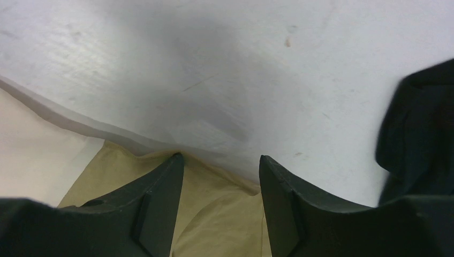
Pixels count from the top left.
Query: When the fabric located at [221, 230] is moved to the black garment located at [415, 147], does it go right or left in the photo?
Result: right
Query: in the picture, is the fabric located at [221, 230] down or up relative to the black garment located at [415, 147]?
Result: down
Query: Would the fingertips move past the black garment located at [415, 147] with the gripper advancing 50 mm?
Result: yes
